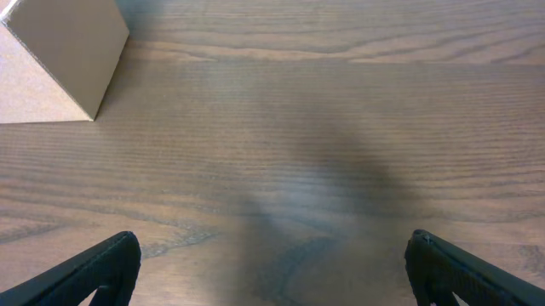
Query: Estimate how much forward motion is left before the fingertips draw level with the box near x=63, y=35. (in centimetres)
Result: Around 15.8 cm to go.
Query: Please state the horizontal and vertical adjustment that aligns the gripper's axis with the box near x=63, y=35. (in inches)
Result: Move 6.4 in left and 2.6 in up.
